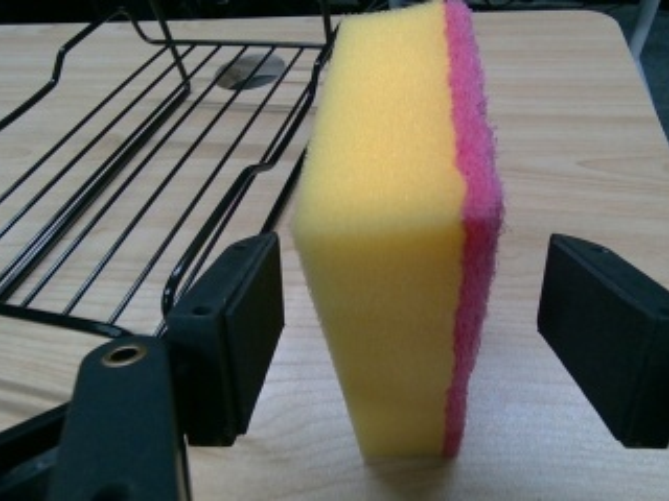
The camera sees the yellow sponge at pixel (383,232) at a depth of 62 millimeters.
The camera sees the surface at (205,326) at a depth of 70 millimeters.
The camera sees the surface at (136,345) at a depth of 70 millimeters.
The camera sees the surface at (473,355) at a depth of 88 millimeters.
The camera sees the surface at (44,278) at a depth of 218 millimeters.
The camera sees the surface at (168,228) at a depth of 231 millimeters.
